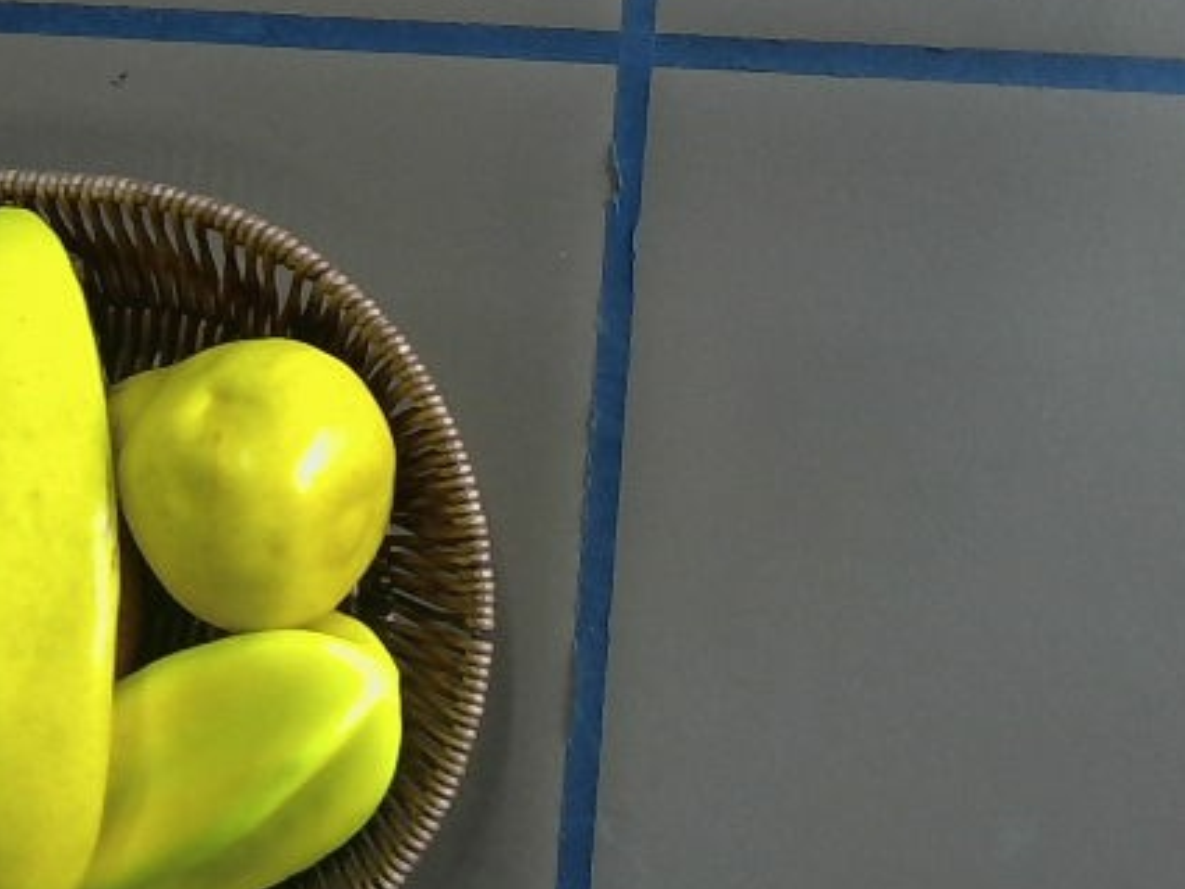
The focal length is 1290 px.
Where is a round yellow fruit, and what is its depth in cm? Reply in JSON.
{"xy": [252, 475], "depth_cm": 30.6}
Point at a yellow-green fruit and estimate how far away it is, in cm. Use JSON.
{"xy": [252, 762], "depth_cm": 31.4}
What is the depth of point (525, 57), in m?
0.386
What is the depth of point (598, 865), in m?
0.375
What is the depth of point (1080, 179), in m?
0.370
